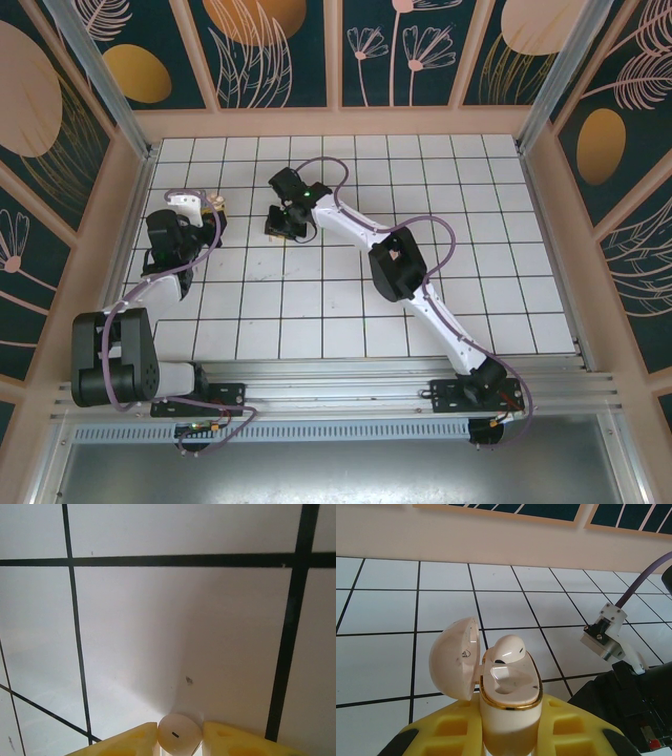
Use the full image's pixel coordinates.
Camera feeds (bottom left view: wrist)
Query: How far off are the gripper fingertips from the free earbud at (x=178, y=733)? I need it in m. Format: JSON
Result: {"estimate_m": 0.003}
